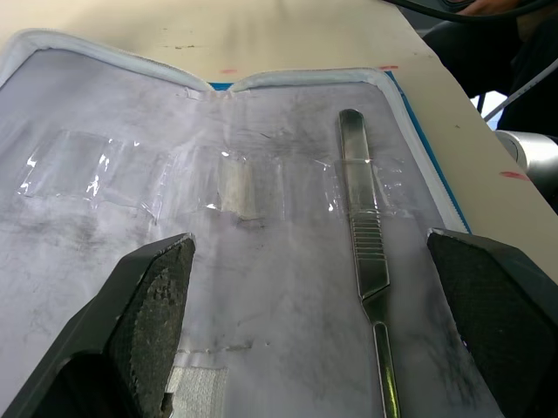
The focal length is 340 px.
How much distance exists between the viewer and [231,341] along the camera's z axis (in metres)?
0.09

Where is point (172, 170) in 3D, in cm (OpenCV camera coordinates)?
(-4.0, -1.4, 12.9)

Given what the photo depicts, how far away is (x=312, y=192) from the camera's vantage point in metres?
0.12

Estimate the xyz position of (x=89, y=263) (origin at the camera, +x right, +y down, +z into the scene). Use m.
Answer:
(-0.056, 0.017, 0.101)

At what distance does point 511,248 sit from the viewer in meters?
0.07

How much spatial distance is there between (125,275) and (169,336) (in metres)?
0.02

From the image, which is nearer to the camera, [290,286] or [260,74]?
[290,286]

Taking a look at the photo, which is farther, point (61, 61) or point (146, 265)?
point (61, 61)

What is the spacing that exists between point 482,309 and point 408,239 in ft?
0.13

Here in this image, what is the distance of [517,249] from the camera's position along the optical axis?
7.2 centimetres

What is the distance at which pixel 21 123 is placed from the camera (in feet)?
0.43

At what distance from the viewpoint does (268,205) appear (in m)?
0.12

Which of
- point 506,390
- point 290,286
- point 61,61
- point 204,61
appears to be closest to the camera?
point 506,390

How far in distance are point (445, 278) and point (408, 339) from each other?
0.02 m

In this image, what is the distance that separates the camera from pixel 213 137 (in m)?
0.14

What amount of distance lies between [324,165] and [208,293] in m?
0.07

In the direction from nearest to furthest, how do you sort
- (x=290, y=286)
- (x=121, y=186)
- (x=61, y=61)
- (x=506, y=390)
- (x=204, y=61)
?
1. (x=506, y=390)
2. (x=290, y=286)
3. (x=121, y=186)
4. (x=61, y=61)
5. (x=204, y=61)

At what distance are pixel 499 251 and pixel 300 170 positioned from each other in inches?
2.94

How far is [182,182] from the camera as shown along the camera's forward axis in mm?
124

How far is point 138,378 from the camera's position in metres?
0.06

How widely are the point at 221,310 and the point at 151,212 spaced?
44 millimetres

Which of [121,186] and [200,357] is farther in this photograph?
[121,186]

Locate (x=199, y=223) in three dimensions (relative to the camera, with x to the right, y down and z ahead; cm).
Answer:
(-2.6, 0.5, 11.2)
